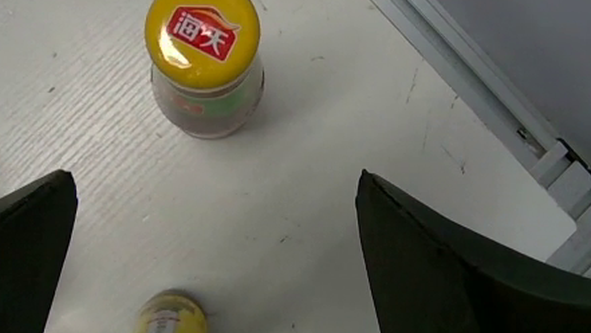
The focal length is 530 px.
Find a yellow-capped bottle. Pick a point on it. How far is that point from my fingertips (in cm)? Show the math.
Where the fingertips would meet: pixel (215, 186), depth ≈ 14.9 cm
Yellow-capped bottle: pixel (203, 26), depth ≈ 14.4 cm
Forward = object depth − fingertip depth = 14.4 − 14.9 = -0.5 cm
Right of the fingertips ≈ -0.3 cm
Down from the fingertips ≈ -4.4 cm
Total distance = √(forward² + right² + down²) = √((-0.5)² + (-0.3)² + (-4.4)²) = 4.4 cm
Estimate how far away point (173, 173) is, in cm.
33.1
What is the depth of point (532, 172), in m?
0.356
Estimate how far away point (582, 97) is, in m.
0.337
